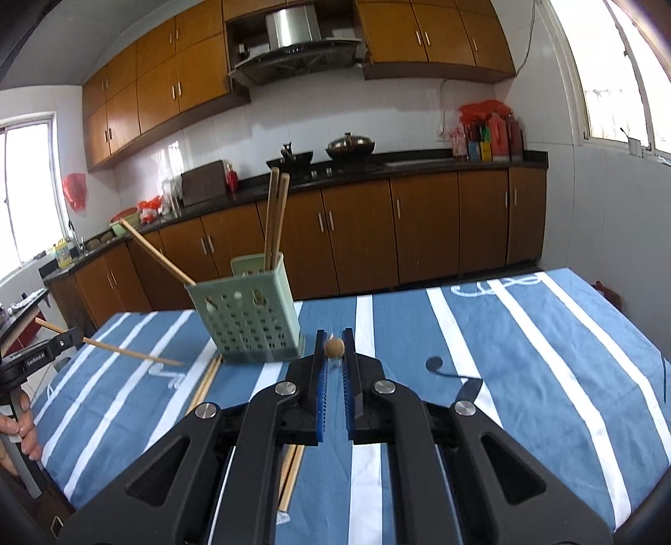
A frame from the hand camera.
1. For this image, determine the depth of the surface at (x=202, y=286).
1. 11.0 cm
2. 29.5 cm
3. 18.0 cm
2
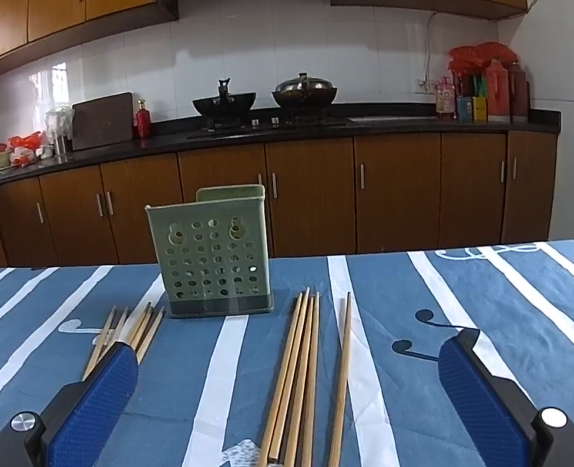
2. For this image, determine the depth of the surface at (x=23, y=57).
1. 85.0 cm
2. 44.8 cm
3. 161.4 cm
3
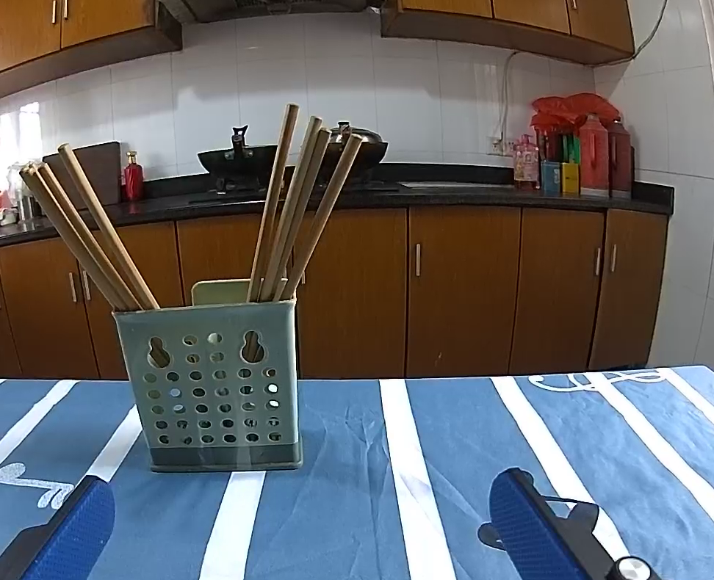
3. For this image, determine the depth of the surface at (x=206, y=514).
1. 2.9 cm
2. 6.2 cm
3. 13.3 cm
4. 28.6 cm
4
